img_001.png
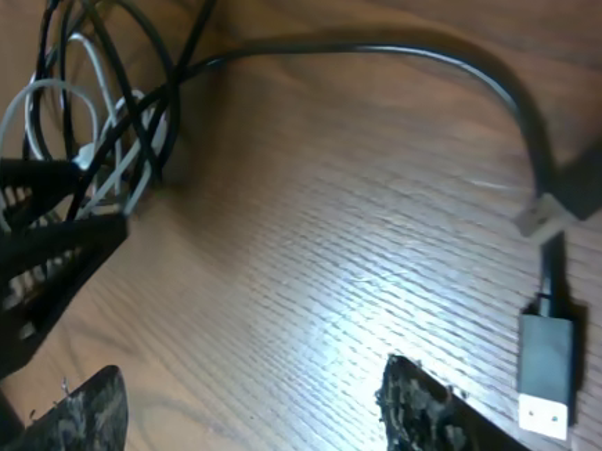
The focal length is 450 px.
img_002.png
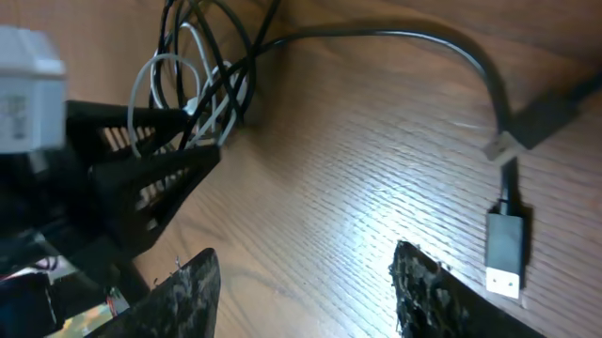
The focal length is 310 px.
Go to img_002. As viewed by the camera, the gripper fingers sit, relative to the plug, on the left.
